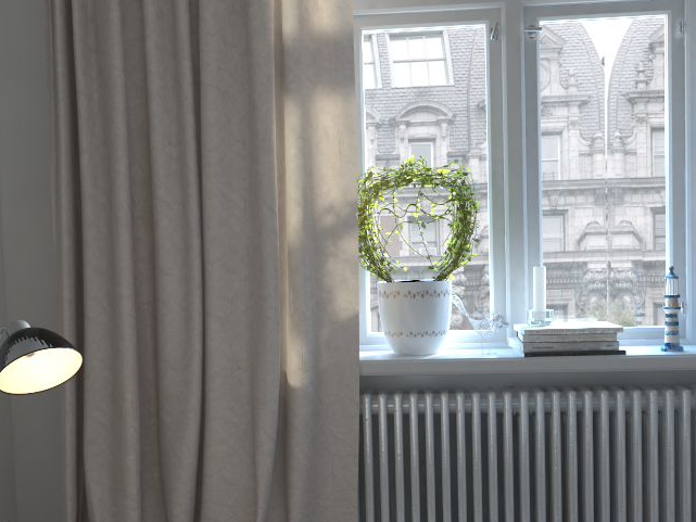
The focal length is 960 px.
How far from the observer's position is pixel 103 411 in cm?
258

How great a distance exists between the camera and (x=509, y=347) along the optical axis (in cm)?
285

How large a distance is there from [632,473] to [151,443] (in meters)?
1.34

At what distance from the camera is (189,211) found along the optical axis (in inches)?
102

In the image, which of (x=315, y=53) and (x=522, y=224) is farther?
(x=522, y=224)

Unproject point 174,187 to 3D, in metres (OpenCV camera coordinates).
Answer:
(-0.47, -0.20, 2.62)

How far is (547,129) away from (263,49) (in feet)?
2.94

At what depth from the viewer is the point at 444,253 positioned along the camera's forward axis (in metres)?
2.78

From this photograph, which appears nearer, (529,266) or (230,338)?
(230,338)

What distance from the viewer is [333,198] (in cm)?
261

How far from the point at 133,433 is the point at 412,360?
2.54 ft

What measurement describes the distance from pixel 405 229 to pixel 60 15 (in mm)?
1144

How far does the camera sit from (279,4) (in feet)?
8.71

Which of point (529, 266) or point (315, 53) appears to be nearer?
point (315, 53)

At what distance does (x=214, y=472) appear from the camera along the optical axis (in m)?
2.56

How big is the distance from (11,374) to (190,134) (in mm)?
1022

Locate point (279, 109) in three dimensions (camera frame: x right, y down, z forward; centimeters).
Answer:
(-19, -41, 265)

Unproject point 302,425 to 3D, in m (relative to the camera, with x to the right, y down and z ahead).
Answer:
(-0.12, 0.44, 2.56)

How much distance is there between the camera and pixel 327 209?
2611 mm

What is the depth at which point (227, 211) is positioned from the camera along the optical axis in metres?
2.60

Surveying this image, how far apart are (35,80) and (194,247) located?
79 centimetres
